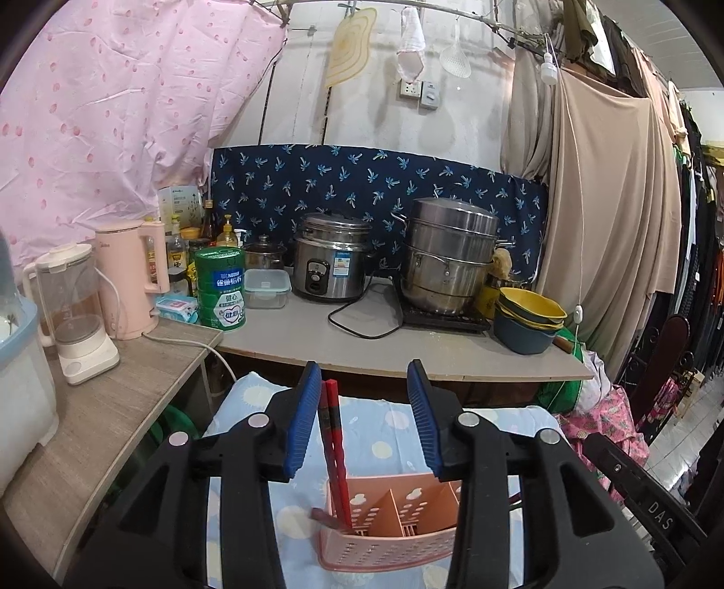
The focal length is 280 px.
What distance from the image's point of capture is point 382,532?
21.9cm

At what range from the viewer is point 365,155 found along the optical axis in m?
0.963

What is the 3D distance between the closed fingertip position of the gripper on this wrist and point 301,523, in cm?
28.3

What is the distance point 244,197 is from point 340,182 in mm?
409

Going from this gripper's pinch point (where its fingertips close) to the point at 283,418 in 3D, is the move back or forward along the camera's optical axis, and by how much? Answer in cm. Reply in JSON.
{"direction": "back", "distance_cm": 4.9}

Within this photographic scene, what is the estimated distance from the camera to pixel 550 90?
0.754 m

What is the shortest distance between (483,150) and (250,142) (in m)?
1.042

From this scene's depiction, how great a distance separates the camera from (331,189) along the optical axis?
1.014 m

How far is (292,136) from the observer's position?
3.381 feet

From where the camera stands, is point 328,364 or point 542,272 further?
point 542,272

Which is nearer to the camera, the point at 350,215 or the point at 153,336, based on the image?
the point at 153,336

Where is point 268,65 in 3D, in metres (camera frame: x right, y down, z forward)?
(-0.422, -1.024, 0.880)

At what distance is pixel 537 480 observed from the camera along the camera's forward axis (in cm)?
5.2

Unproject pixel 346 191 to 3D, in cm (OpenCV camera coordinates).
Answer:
(-6.1, -38.9, 101.5)

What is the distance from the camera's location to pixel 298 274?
0.846 metres

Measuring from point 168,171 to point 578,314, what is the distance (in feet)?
4.878

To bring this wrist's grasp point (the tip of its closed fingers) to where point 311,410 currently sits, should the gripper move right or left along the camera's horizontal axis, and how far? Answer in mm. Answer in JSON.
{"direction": "left", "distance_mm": 20}

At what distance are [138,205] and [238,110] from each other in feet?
2.028

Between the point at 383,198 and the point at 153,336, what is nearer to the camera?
the point at 153,336

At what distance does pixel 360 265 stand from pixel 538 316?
559 millimetres

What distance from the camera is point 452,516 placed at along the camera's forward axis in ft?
0.694

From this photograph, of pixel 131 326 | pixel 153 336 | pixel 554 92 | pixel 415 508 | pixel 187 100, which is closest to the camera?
pixel 415 508

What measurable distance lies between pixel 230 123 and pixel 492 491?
1374 millimetres

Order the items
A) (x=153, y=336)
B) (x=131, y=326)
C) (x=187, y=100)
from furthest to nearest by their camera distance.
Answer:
(x=187, y=100) → (x=153, y=336) → (x=131, y=326)

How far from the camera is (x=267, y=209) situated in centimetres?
105.8

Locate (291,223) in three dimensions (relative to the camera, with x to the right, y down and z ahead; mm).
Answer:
(-290, -287, 1080)

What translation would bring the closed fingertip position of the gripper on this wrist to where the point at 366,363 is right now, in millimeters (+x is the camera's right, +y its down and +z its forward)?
(8, 117, 469)
